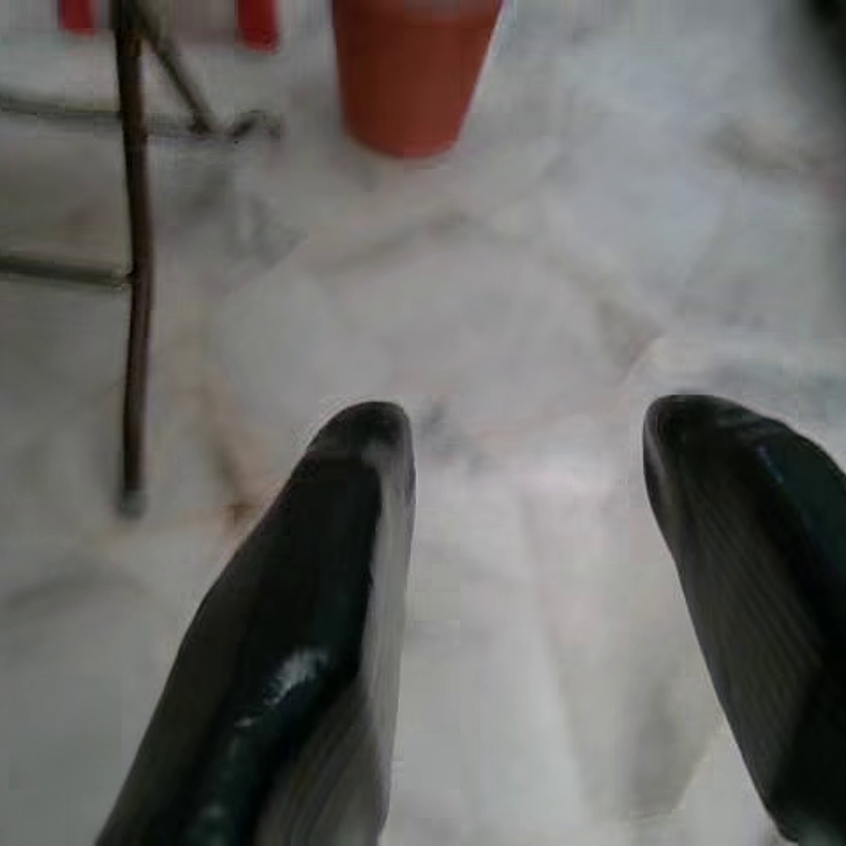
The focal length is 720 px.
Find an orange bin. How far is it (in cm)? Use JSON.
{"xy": [413, 69], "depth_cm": 91.6}
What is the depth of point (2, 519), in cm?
79.3
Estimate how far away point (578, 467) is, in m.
0.859
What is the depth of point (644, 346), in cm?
96.6
